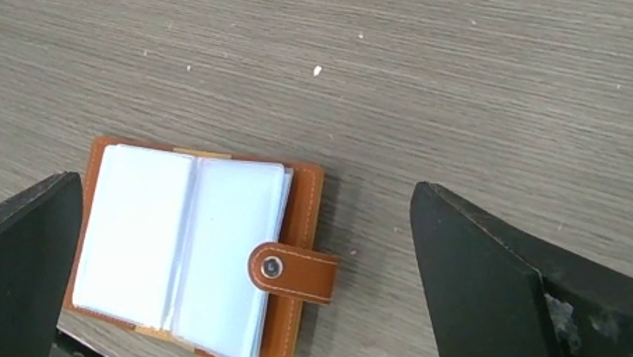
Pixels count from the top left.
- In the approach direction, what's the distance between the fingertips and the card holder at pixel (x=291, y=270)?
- About 3.7 centimeters.
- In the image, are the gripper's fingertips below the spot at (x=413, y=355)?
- No.
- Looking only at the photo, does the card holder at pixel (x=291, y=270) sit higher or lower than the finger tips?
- Lower.
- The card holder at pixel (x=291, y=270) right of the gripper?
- Yes.
